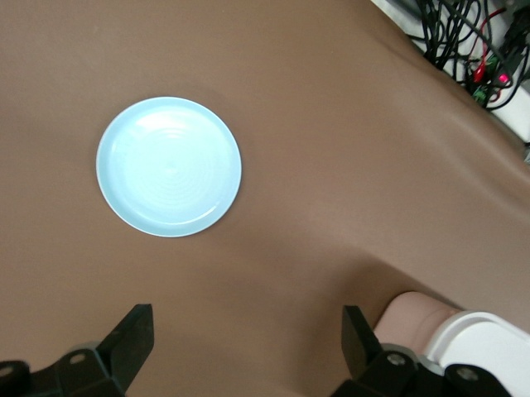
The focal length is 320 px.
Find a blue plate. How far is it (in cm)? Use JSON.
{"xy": [170, 165], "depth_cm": 43.8}
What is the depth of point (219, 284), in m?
0.476
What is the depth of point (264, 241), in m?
0.482
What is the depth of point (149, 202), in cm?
44.0
